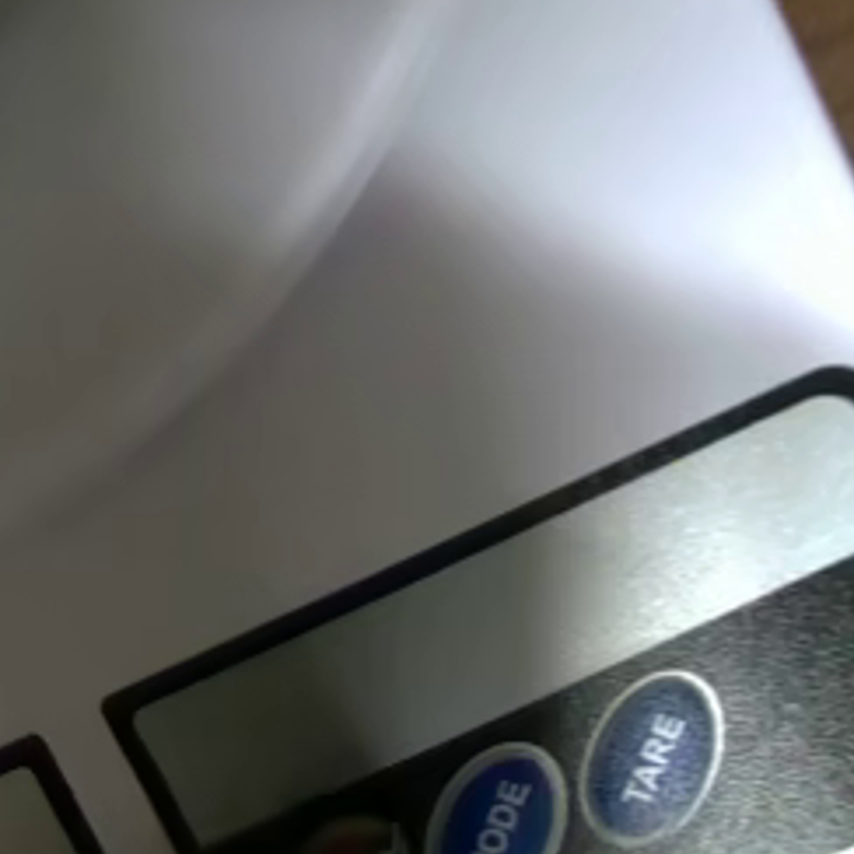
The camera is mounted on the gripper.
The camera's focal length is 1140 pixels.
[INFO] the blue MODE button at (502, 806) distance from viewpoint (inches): 4
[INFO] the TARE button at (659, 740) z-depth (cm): 10
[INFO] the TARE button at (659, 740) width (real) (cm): 1
